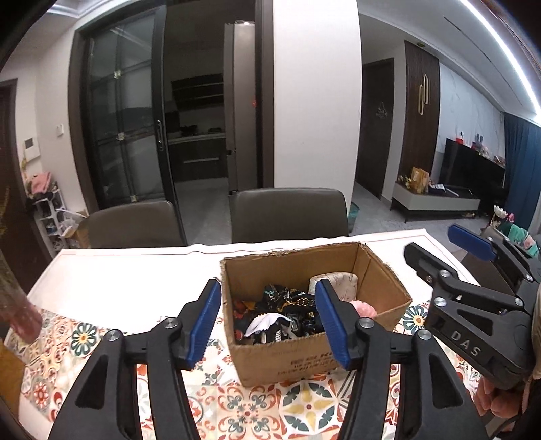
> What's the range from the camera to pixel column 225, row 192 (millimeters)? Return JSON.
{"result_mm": 2841}
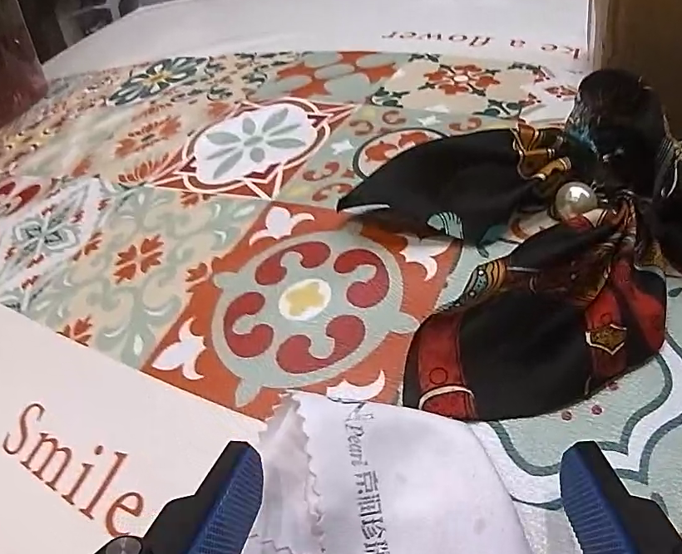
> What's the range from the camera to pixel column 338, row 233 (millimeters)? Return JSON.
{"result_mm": 209}
